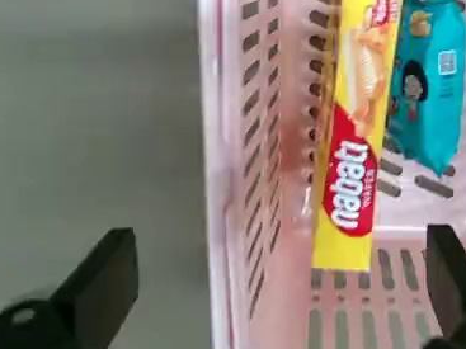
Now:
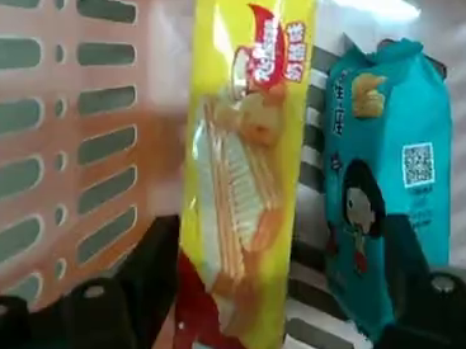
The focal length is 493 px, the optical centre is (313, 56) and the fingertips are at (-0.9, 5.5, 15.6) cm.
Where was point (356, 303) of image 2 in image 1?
[408, 139]
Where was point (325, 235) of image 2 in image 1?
[390, 102]
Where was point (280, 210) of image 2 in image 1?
[385, 81]
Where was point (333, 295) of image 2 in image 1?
[393, 138]
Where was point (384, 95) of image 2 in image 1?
[430, 24]
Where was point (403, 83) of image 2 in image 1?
[441, 18]
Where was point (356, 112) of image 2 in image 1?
[412, 33]
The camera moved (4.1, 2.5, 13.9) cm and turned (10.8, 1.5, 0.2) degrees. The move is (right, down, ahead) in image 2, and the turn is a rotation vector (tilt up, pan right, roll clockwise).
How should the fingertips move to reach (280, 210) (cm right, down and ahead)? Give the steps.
Same point in image 1: (385, 81)
Lens distortion: small
With the camera's turn undone = (385, 81) rotated by (-10.8, -1.5, -0.2) degrees = (374, 176)
Parallax in x = 374 - 280 = 94 px
Pixels from centre = 374 - 313 = 61 px
Depth = (focal length × move right - pixels from centre × move ahead) / parallax = (493 × 4.1 - 61 × 13.9) / 94 = (2021.3 - 847.9) / 94 = 1173.4 / 94 = 12.5 cm
Right of the camera = (x - centre x) × depth / focal length = (280 - 313) × 12.5 / 493 = -0.8 cm
Down from the camera = (y - centre y) × depth / focal length = (210 - 56) × 12.5 / 493 = 3.9 cm
From the fingertips = (right, down, depth) - fingertips = (-0.8, 3.9, 12.5) - (-0.9, 5.5, 15.6) = (0.1, -1.6, -3.1) cm
Between the fingers? no
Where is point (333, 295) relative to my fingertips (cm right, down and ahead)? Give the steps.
Same point in image 1: (393, 138)
Lens distortion: small
With the camera's turn undone = (393, 138) rotated by (-10.8, -1.5, -0.2) degrees = (384, 237)
Parallax in y = 237 - 295 = -58 px
Pixels from centre = 237 - 56 = 181 px
Depth = (focal length × move down - pixels from centre × move ahead) / parallax = (493 × 2.5 - 181 × 13.9) / (-58) = (1232.5 - 2515.9) / (-58) = -1283.4 / (-58) = 22.1 cm
Right of the camera = (x - centre x) × depth / focal length = (333 - 313) × 22.1 / 493 = 0.9 cm
Down from the camera = (y - centre y) × depth / focal length = (295 - 56) × 22.1 / 493 = 10.7 cm
From the fingertips = (right, down, depth) - fingertips = (0.9, 10.7, 22.1) - (-0.9, 5.5, 15.6) = (1.8, 5.2, 6.5) cm
Between the fingers? no
